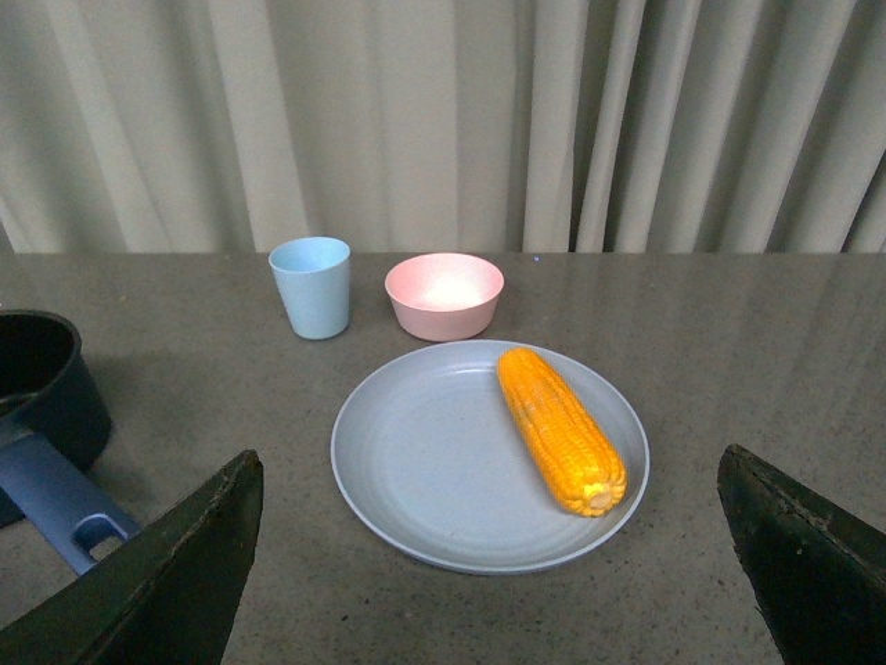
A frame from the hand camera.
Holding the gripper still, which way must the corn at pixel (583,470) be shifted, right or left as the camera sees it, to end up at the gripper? left
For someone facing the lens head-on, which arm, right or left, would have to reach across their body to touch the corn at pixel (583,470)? right
